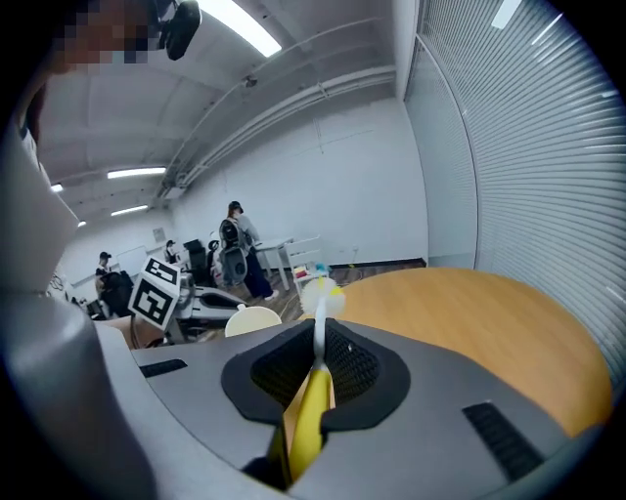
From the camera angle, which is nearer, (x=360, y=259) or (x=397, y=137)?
(x=397, y=137)

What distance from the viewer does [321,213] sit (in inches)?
95.48

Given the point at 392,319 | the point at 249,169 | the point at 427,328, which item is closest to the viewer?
the point at 427,328

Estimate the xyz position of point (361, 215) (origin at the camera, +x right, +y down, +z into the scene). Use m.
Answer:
(0.645, -0.508, 2.200)

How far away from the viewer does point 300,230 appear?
104.06 inches

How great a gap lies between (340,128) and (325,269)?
2.134m

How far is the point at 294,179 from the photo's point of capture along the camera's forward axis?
2.416m

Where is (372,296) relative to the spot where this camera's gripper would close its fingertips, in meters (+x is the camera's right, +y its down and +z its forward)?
(0.216, 0.138, 0.447)

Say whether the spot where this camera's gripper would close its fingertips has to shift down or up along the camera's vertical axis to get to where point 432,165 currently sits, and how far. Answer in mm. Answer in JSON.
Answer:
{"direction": "up", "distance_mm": 918}

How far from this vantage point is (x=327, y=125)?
1.973 m

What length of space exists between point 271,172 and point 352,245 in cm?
201.2

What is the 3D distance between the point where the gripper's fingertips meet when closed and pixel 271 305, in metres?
2.085

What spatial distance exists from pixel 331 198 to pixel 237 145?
6.859 ft

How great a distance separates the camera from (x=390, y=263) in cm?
225.6

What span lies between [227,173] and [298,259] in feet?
10.067

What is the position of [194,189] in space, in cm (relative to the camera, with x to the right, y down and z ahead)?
(-371.1, -173.3, 344.5)

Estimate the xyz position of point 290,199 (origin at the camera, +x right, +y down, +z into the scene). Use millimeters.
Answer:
(-508, -870, 2545)

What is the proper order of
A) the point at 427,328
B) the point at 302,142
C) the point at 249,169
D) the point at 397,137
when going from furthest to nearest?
1. the point at 249,169
2. the point at 302,142
3. the point at 397,137
4. the point at 427,328

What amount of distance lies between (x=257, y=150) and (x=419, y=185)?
114.74 inches

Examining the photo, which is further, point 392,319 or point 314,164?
point 314,164

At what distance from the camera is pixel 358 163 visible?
6.500 ft

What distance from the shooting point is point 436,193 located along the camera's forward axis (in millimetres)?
1273

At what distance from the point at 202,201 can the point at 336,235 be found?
384.1cm

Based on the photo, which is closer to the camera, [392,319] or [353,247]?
[392,319]

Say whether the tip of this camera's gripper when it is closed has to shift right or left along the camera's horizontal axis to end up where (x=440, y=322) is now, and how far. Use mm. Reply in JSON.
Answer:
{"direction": "right", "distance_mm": 363}

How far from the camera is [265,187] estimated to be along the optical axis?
104.87 inches

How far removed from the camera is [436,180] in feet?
3.934
